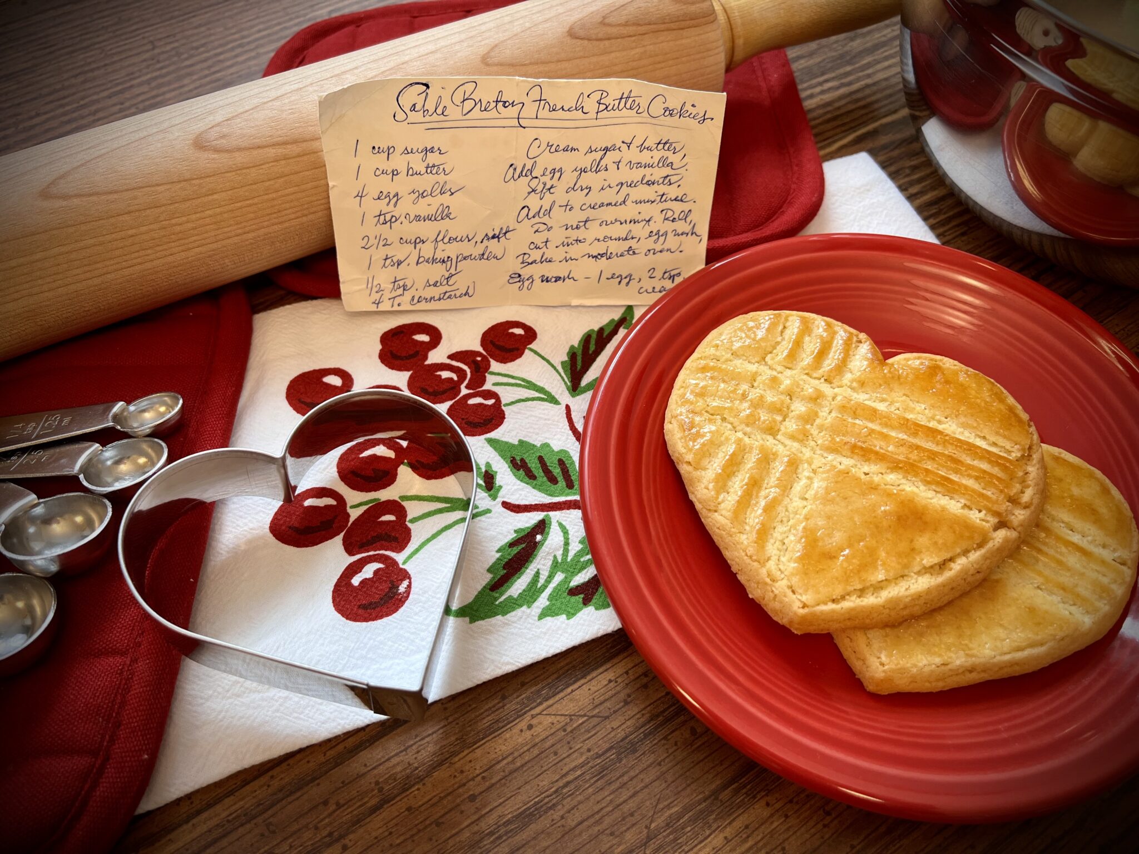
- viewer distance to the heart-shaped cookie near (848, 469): 25.7 cm
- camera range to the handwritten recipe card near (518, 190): 32.4 cm
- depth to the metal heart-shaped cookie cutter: 29.2 cm
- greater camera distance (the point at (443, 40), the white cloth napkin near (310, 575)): the point at (443, 40)
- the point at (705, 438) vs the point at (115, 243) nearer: the point at (705, 438)
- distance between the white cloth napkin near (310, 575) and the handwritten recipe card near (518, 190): 13.3 cm
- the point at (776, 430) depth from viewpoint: 26.6 cm
